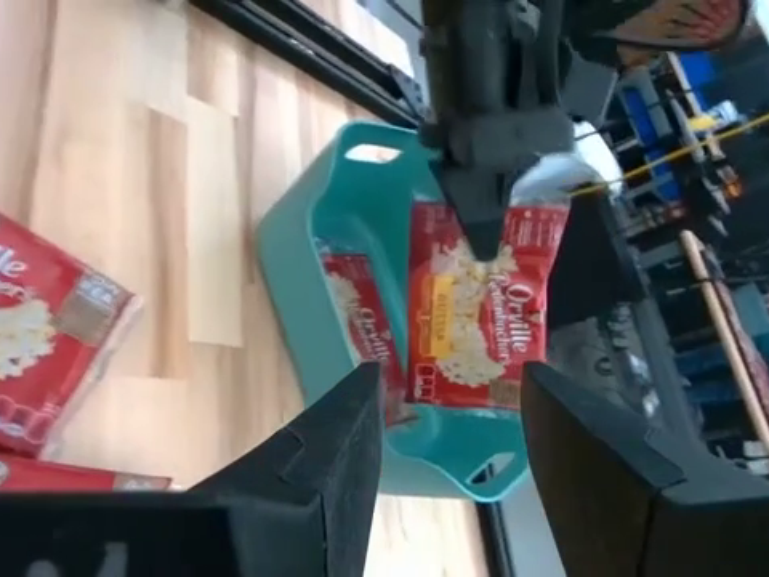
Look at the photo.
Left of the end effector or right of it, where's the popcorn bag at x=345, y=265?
left
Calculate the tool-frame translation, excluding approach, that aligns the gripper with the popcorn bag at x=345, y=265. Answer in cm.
left by 6.5, down by 8.4
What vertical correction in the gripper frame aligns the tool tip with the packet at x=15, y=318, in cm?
down by 5.0
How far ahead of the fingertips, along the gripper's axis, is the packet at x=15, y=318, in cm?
14.5
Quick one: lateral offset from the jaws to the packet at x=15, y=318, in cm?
left by 21.0
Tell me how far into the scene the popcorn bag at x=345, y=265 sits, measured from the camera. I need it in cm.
45.5
